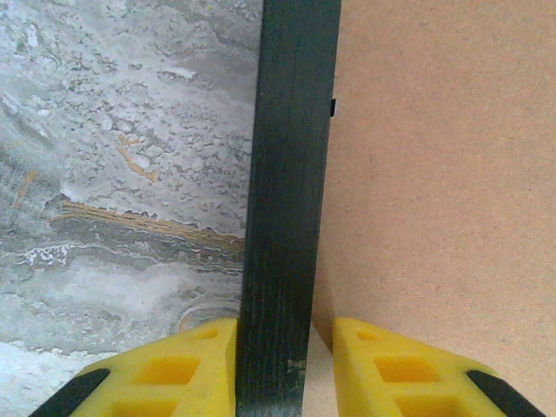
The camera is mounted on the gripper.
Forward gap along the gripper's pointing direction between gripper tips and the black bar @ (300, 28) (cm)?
1.7 cm
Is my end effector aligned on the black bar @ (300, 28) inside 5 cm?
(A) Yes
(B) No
(B)
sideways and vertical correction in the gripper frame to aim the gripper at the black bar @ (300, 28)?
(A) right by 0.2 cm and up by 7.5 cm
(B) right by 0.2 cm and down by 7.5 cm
(A)
